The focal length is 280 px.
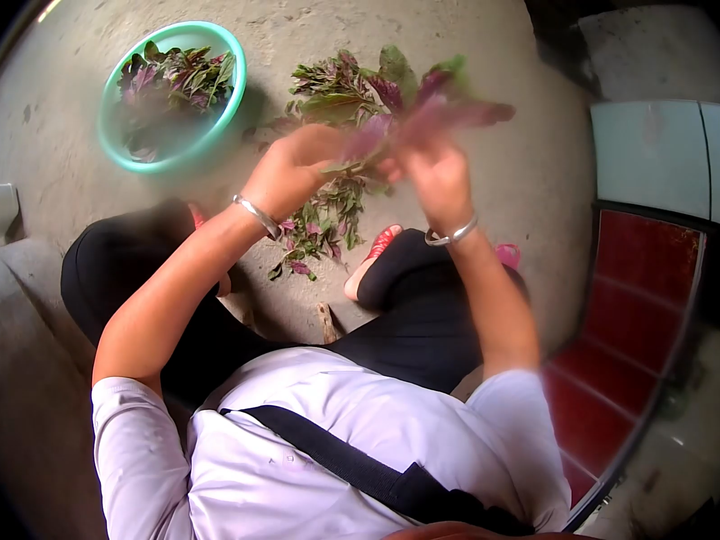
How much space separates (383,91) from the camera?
20.3 centimetres

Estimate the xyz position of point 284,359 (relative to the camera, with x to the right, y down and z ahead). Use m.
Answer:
(-0.093, 0.110, 0.321)

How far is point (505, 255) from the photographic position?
2.843 ft

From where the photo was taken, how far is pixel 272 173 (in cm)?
21.1

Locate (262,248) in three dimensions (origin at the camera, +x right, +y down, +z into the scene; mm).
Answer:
(-233, -52, 635)

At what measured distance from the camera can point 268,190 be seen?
207 mm

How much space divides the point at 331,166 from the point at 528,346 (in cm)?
30.7

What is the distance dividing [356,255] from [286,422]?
55.4cm

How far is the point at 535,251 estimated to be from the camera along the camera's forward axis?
98.5 centimetres

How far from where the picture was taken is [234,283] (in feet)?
2.075

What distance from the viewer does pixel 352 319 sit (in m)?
0.767

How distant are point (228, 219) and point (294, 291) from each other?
0.507m

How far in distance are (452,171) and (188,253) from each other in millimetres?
234

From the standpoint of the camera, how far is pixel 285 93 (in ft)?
1.781

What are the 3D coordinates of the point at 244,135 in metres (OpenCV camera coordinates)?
(-0.257, -0.297, 0.525)

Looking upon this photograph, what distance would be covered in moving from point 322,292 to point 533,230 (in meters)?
0.870

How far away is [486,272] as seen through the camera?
0.269m
